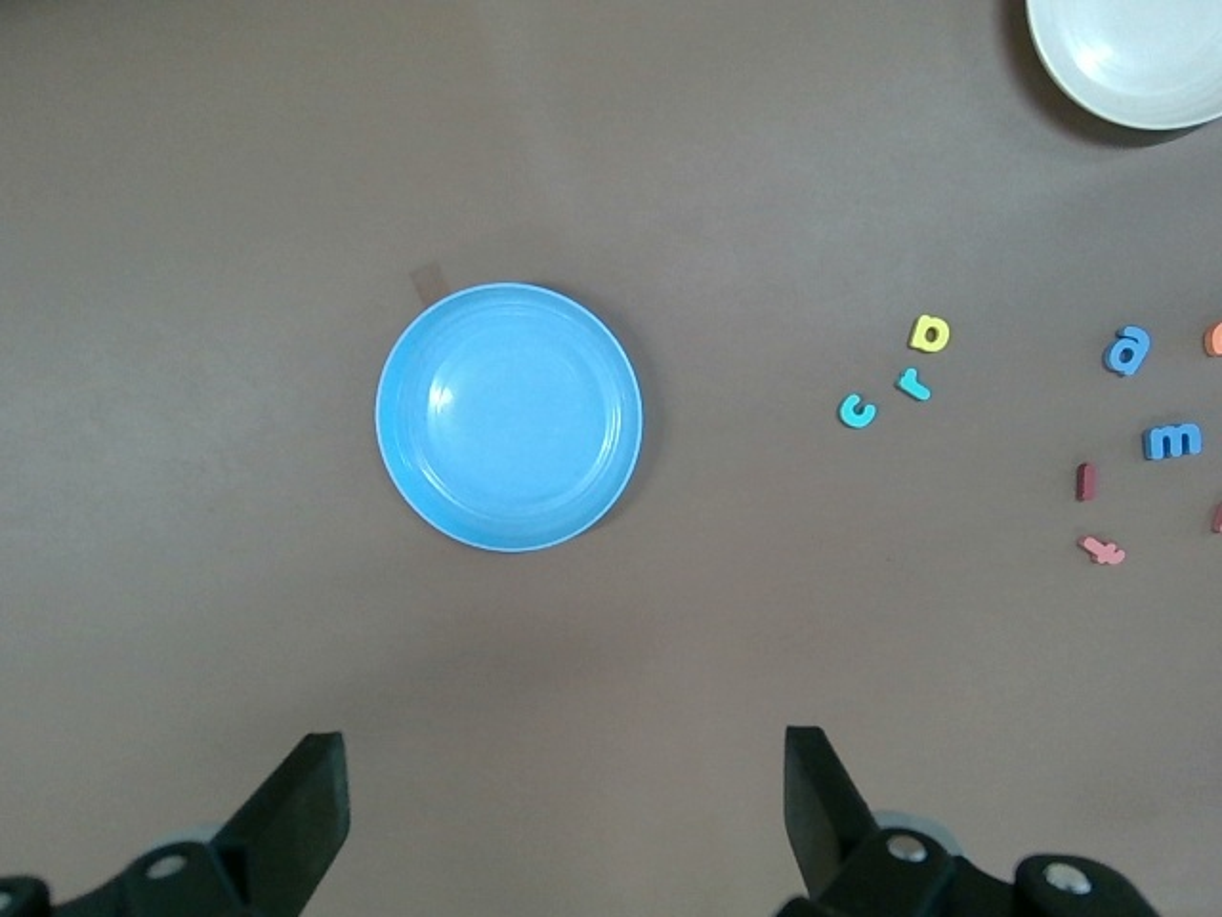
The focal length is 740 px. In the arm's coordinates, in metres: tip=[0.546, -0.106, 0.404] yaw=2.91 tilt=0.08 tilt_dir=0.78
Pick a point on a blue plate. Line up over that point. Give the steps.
Blue plate: pixel (510, 411)
Where the gripper would land: (625, 469)
Gap right in the image ~ -0.086 m
Gap up in the image ~ 0.043 m
Image right, in the arm's axes = (cos(yaw), sin(yaw)) = (cos(2.91), sin(2.91)) = (-0.973, 0.230)
Image up, in the arm's axes = (-sin(yaw), cos(yaw)) = (-0.230, -0.973)
Move = gap right * image right + gap up * image up = -0.086 * (-0.973, 0.230) + 0.043 * (-0.230, -0.973) = (0.074, -0.062) m
Goal = tip + move = (0.546, -0.106) + (0.074, -0.062) = (0.620, -0.168) m
Distance to move = sqrt(0.074**2 + (-0.062)**2) = 0.097 m
Lined up before moving (within 0.02 m)? 0.097 >= 0.02, so no
